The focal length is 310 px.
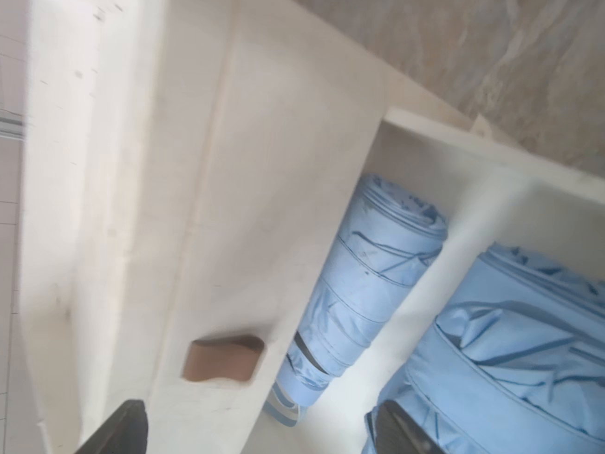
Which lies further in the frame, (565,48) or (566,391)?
(565,48)

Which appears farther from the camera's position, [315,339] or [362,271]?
[315,339]

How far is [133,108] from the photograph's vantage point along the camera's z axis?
8.0 centimetres

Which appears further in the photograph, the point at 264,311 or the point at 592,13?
the point at 592,13

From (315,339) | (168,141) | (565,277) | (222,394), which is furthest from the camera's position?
(315,339)

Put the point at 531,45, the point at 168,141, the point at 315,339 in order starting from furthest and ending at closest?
the point at 531,45 → the point at 315,339 → the point at 168,141

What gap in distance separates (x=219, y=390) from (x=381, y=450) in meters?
0.092

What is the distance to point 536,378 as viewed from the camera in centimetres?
12.4

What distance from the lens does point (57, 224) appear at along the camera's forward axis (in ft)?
0.726

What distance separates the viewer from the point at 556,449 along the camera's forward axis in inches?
4.87

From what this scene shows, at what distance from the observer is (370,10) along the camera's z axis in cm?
34.1

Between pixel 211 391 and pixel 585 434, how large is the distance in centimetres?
14.4

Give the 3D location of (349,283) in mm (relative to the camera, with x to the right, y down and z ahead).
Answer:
(25, 30, 181)

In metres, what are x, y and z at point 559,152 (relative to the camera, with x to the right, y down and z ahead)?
(0.164, -0.045, 0.230)

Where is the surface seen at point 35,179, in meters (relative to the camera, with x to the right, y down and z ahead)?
(-0.193, -0.032, 0.200)

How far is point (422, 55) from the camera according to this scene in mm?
299

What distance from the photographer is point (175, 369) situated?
129 millimetres

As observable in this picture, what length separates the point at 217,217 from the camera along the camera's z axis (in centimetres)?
10.6

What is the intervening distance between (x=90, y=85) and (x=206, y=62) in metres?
0.167

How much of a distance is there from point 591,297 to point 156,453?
0.638 feet

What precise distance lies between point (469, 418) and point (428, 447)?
7.8 centimetres

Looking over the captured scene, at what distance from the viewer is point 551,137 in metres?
0.234

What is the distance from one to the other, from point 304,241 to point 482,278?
7.5 centimetres
